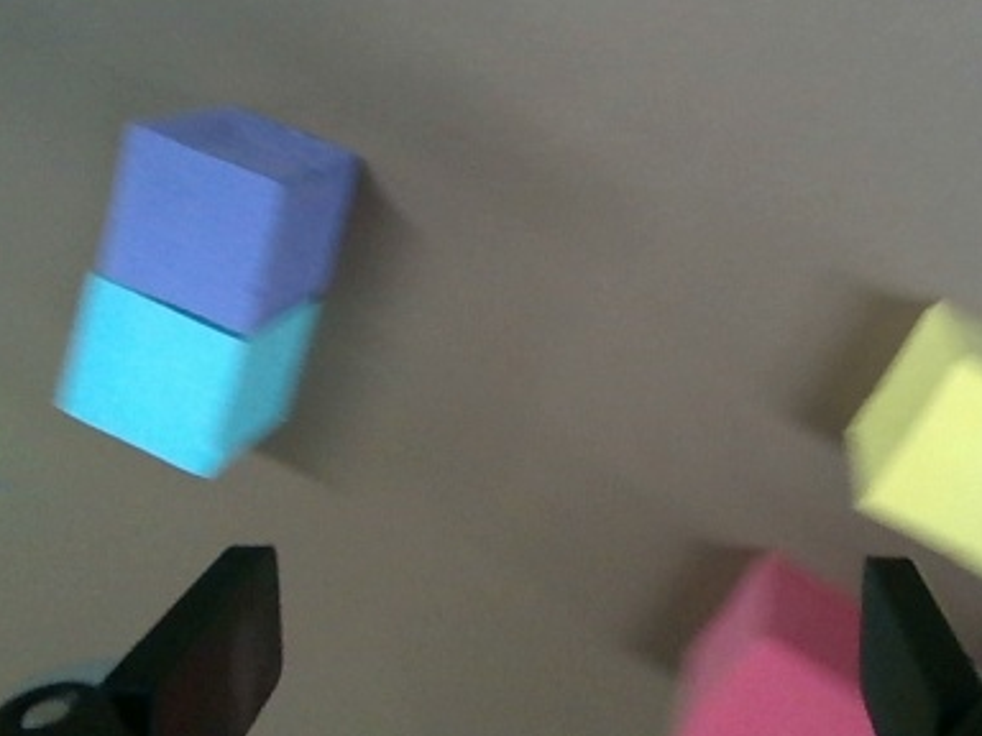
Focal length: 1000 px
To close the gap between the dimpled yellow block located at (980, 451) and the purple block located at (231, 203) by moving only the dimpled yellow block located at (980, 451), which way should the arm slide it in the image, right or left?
left

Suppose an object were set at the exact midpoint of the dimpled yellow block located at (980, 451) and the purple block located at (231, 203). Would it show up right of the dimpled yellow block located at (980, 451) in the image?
no

